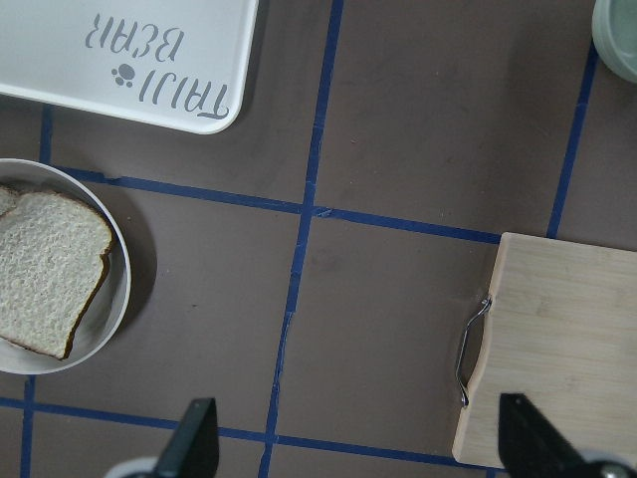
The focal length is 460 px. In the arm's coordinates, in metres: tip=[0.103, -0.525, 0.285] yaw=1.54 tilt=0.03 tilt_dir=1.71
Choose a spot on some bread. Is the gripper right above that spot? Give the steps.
Bread: pixel (44, 269)
Where the gripper would land: (326, 267)
Offset right in the image: about -0.248 m
Offset up in the image: about 0.011 m
Image right, in the arm's axes = (cos(yaw), sin(yaw)) = (cos(1.54), sin(1.54)) = (0.031, 1.000)
Image up, in the arm's axes = (-sin(yaw), cos(yaw)) = (-1.000, 0.031)
Move = offset right * image right + offset up * image up = -0.248 * (0.031, 1.000) + 0.011 * (-1.000, 0.031) = (-0.019, -0.248) m
New position = tip + move = (0.103, -0.525) + (-0.019, -0.248) = (0.084, -0.773) m
Length of the move = sqrt((-0.019)^2 + (-0.248)^2) = 0.249 m
Lined up (within 0.02 m)? 0.249 >= 0.02, so no
